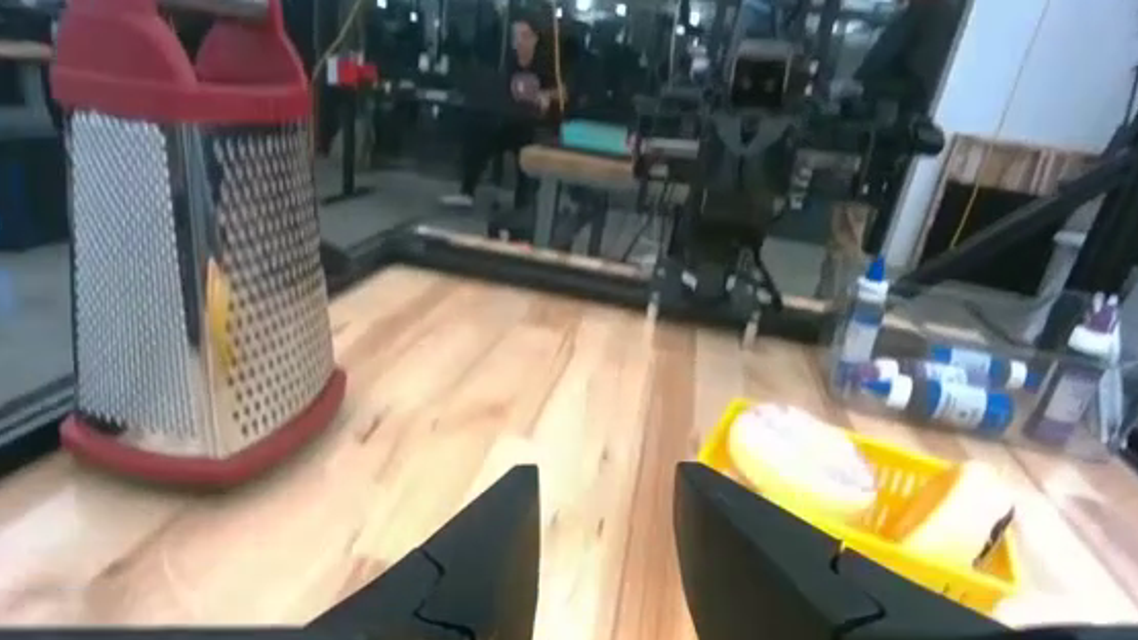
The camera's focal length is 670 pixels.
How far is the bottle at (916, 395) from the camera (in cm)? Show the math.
Physical size: about 12.2 cm
Edges: (863, 384), (1011, 417)
Apparent size = sqrt((1011 - 863)^2 + (417 - 384)^2) = 152 px
Depth = focal length * physical size / apparent size = 670 * 12.2 / 152 = 53.8 cm
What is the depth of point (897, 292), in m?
0.698
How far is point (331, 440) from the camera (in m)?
0.427
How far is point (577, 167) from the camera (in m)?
2.026
